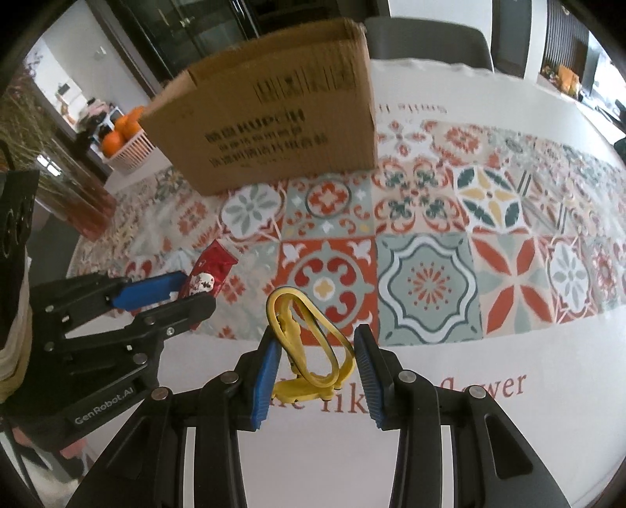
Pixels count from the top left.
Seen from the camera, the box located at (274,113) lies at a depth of 7.1 inches.
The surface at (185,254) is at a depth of 10.5 inches.
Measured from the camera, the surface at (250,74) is 5.5 inches away.
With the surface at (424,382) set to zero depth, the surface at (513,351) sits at 3.0 inches.
